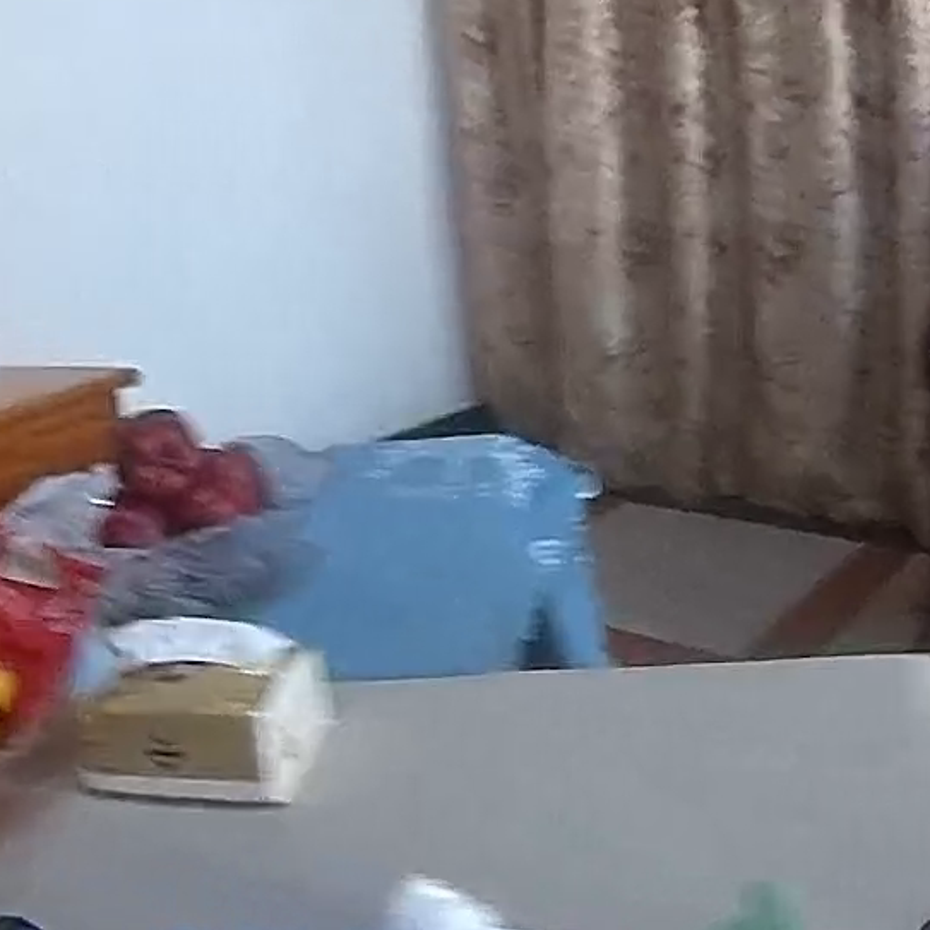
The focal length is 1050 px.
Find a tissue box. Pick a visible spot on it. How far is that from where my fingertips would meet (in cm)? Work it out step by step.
Where the fingertips would meet: pixel (483, 891), depth ≈ 13.1 cm
Tissue box: pixel (209, 709), depth ≈ 52.5 cm
Ahead = object depth − fingertip depth = 52.5 − 13.1 = 39.4 cm
Right of the fingertips ≈ -14.1 cm
Down from the fingertips ≈ 1.3 cm
Total distance = √(ahead² + right² + down²) = √(39.4² + (-14.1)² + 1.3²) = 41.9 cm
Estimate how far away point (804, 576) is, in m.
1.967
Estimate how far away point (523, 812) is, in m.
0.514
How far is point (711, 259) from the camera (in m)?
2.147
